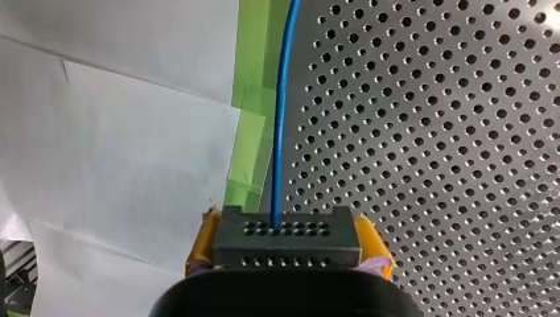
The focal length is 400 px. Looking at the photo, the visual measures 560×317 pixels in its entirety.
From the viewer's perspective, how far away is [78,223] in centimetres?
52.5

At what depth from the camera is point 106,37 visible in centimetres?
39.9

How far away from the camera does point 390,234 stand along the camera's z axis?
42.2 centimetres

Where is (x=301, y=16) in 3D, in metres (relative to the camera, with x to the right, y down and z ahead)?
(0.018, -0.134, 0.348)

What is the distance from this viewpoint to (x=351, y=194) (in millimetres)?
411

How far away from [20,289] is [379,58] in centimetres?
65.0

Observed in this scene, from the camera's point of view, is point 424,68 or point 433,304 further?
point 433,304

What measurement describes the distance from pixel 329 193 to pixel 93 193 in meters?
0.294

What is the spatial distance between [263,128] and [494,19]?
0.722ft

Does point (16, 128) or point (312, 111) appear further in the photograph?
point (16, 128)

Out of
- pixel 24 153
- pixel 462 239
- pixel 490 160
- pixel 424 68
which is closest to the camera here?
pixel 424 68

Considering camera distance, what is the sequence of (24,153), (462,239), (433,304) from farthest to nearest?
1. (24,153)
2. (433,304)
3. (462,239)

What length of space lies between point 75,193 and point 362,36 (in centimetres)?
39.2

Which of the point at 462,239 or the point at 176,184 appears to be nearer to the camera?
the point at 462,239

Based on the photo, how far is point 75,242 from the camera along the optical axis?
54.3 centimetres

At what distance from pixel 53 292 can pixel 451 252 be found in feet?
1.813

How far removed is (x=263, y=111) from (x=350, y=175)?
10.8 cm

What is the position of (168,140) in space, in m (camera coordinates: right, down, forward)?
(-0.122, -0.031, 0.430)

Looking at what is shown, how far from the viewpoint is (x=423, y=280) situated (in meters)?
0.438

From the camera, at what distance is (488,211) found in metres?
0.391

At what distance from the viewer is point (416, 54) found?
34.4 centimetres

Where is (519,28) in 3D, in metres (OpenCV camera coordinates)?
(0.193, -0.115, 0.324)

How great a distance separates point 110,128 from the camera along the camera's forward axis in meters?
0.442
